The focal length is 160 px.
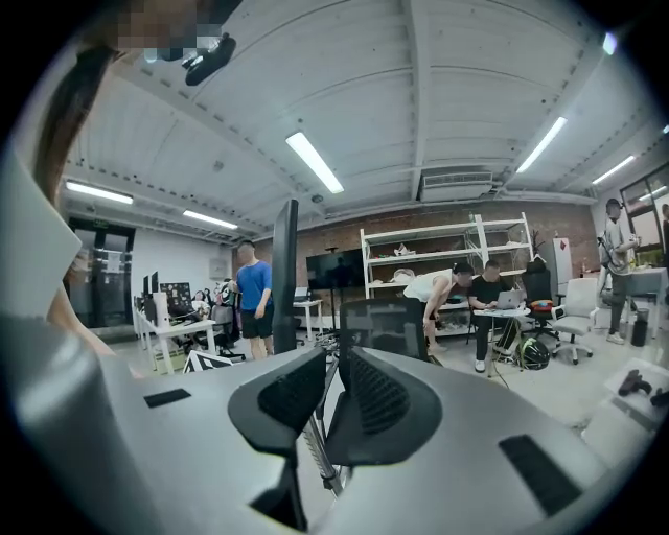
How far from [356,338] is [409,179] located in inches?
122.66

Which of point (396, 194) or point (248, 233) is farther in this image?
point (248, 233)

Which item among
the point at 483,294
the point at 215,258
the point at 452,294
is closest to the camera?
the point at 483,294

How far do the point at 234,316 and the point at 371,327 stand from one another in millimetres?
2102

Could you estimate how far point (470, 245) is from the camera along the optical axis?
8.611ft

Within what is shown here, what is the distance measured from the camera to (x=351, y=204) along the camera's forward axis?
11.756 ft

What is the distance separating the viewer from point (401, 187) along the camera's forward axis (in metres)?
3.004

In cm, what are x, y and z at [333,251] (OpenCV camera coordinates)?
(-10.8, -43.7, 333.9)

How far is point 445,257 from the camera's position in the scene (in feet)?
8.992

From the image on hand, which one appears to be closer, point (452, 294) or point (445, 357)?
point (445, 357)

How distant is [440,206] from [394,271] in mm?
1768

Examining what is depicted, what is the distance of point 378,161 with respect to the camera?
2.254 metres

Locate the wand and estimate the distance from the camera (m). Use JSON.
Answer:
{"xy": [284, 276], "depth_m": 0.246}

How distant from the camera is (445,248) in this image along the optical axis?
2.856 meters

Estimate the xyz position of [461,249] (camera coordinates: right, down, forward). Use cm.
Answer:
(248.0, -46.2, 274.0)

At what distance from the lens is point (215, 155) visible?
1.616 m

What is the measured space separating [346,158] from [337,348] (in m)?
2.948

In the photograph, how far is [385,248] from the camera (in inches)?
129.93
